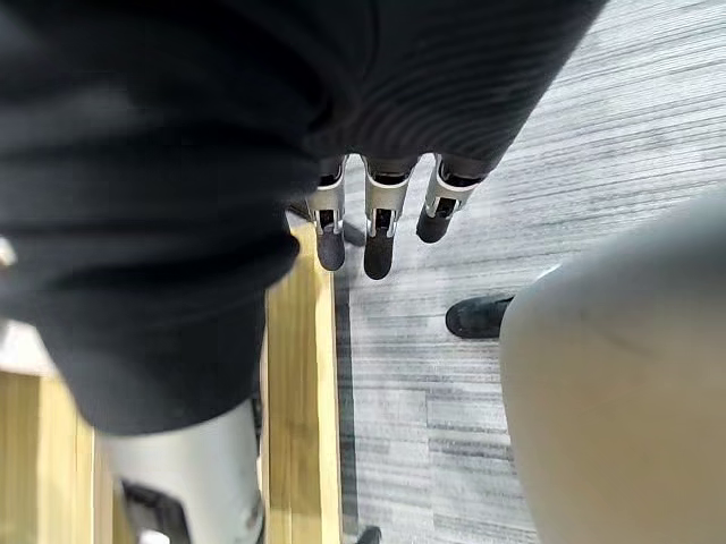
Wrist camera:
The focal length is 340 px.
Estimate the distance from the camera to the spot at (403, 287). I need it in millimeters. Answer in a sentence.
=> From the lens, the spot at (403, 287) is about 590 mm away.
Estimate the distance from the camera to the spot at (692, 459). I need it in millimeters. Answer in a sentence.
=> The spot at (692, 459) appears at a camera distance of 95 mm.
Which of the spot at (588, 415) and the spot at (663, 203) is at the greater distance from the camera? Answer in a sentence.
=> Between the spot at (663, 203) and the spot at (588, 415), the one that lies farther from the camera is the spot at (663, 203).
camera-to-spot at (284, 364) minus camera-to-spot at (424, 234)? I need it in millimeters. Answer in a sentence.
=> The distance from the camera to the spot at (284, 364) minus the distance to the spot at (424, 234) comes out to 373 mm.
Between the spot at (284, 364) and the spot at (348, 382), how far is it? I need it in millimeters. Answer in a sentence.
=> Taking depth into account, the spot at (348, 382) and the spot at (284, 364) are 135 mm apart.
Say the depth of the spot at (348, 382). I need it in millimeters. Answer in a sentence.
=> The camera sees the spot at (348, 382) at a depth of 626 mm.
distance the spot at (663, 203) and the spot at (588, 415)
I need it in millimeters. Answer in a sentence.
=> The spot at (663, 203) and the spot at (588, 415) are 480 mm apart.
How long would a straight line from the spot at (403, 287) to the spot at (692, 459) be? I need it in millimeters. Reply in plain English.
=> Straight-line distance, the spot at (403, 287) to the spot at (692, 459): 498 mm.
